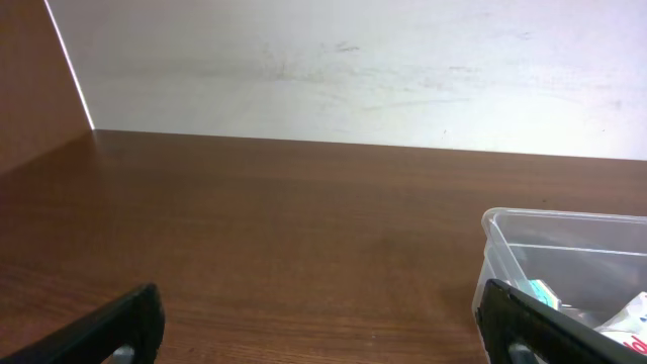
Pixel 253,95 — depth? Answer in millimetres.
Answer:
612 mm
the depth at pixel 609,184? Answer in millimetres.
Answer:
509 mm
Measure the straight-line distance from pixel 253,95 to pixel 194,145. Answer in millimetres.
Answer:
145 mm
Please determine how far apart pixel 422,113 and pixel 609,184 are. Answer in millimetres.
Answer:
310 mm
distance from pixel 213,26 to pixel 467,250? Answer in millimetres.
Answer:
528 mm
Tell me: pixel 467,250 or pixel 194,145, which is nearer the camera?
Answer:
Pixel 467,250
